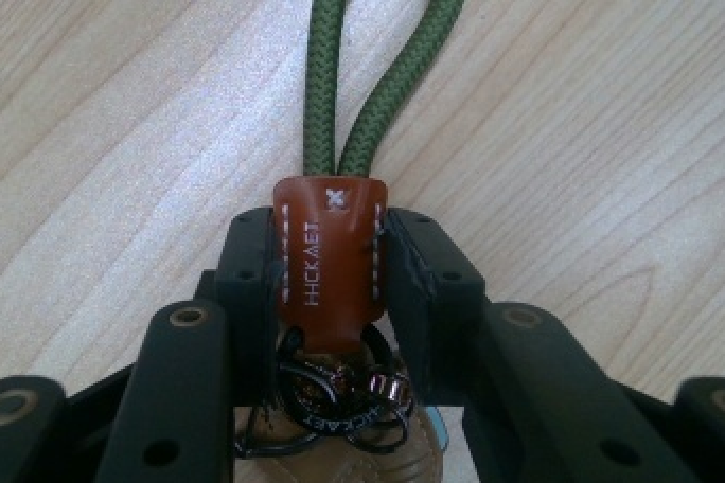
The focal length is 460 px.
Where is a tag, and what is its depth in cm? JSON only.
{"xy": [327, 206], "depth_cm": 8.8}
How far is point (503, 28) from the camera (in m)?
0.110
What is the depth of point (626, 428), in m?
0.053
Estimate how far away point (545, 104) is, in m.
0.111
